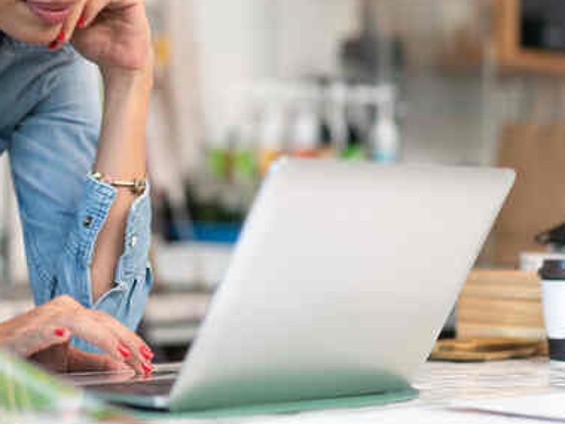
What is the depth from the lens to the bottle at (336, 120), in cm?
344.5
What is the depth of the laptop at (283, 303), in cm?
98.5
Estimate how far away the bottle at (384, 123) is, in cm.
338.7
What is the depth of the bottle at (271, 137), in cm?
332.0
